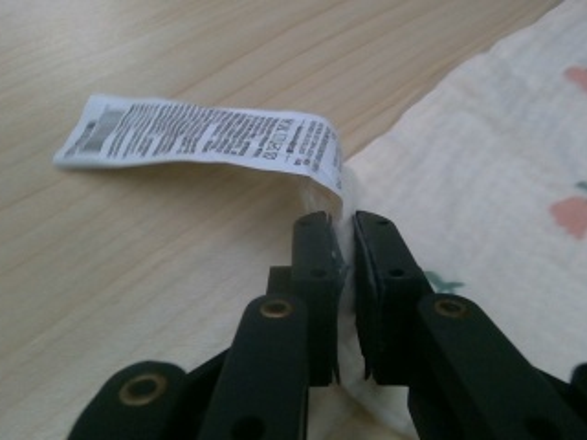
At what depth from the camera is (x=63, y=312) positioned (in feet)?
0.330

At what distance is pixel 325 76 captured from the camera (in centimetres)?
15.5

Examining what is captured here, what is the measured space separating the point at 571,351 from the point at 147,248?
128mm

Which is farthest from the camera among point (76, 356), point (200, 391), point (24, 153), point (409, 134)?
point (409, 134)

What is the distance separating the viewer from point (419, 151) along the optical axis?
144 millimetres

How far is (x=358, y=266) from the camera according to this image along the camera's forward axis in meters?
0.091

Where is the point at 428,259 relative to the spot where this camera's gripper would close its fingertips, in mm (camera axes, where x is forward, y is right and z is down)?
(10, 30, 5)

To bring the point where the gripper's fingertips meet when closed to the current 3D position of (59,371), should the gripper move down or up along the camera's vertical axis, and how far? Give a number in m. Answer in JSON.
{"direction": "down", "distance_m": 0.028}

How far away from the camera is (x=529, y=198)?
0.464ft

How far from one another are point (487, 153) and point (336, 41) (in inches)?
2.99

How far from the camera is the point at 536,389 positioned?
0.050m

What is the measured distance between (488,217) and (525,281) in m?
0.024

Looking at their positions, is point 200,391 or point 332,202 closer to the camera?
point 200,391

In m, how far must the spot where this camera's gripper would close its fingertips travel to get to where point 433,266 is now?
0.033

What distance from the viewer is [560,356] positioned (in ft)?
0.377

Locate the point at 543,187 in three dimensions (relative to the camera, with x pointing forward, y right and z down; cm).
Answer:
(14.5, 9.3, -1.2)

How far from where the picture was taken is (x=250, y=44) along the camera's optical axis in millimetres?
156

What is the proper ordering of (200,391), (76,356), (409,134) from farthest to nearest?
(409,134), (76,356), (200,391)

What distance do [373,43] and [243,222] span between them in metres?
0.103

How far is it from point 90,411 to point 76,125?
0.101 meters

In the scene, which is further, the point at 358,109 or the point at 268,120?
the point at 358,109

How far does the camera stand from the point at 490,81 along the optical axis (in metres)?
0.169

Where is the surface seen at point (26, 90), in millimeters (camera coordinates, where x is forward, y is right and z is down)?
(129, -86, -42)

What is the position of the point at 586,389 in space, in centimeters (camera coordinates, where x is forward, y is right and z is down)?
(5.3, 4.0, 2.3)

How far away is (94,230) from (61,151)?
29 millimetres

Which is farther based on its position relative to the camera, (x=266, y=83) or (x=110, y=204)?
(x=266, y=83)

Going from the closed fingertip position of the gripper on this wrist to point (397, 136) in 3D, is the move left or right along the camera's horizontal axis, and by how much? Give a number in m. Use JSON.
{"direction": "right", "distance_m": 0.026}
